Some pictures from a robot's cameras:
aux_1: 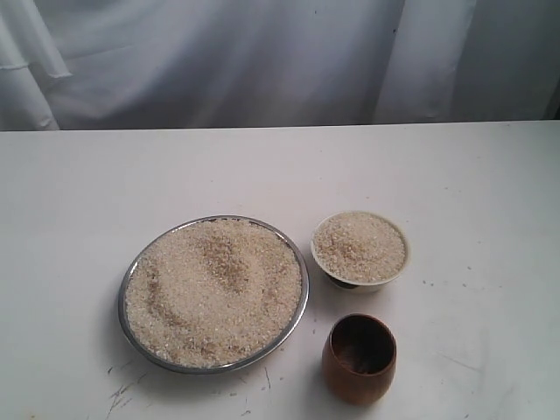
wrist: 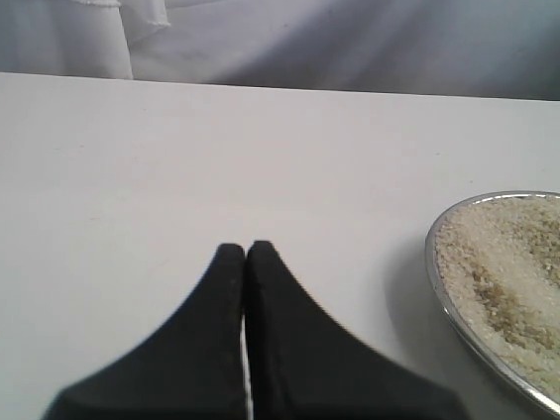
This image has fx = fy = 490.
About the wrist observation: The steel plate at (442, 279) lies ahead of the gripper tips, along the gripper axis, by 16.5 centimetres.
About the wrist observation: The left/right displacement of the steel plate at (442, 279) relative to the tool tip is 12.6 centimetres right.
